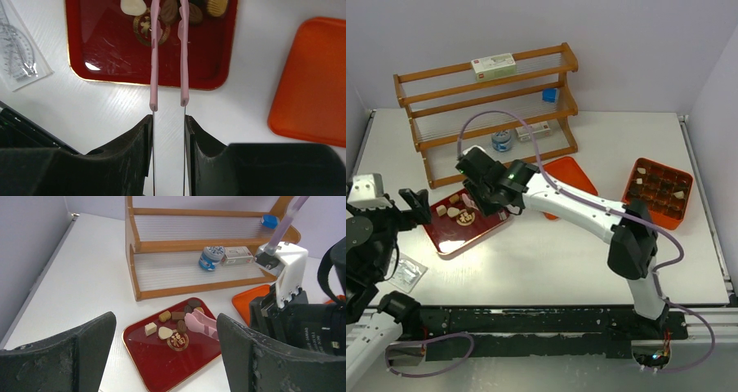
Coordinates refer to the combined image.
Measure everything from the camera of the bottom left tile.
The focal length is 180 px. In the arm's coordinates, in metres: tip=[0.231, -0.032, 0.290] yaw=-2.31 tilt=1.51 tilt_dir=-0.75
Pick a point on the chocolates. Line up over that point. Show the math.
Chocolates: pixel (164, 332)
Where the gripper would land: (141, 377)
Offset right in the image ≈ 0.044 m
Offset up in the image ≈ 0.103 m
Image right, in the arm's axes = (cos(yaw), sin(yaw)) = (cos(-2.31), sin(-2.31)) = (-0.674, -0.739)
Image up, in the arm's axes = (-sin(yaw), cos(yaw)) = (0.739, -0.674)
Move = offset right × image right + offset up × image up = 0.044 × (-0.674, -0.739) + 0.103 × (0.739, -0.674) = (0.046, -0.102) m
New position = tip + move = (0.231, -0.032) + (0.046, -0.102) = (0.277, -0.134) m
Length of the move = √(0.046² + (-0.102)²) = 0.112 m
Already lined up (within 0.02 m)? 0.112 ≥ 0.02, so no
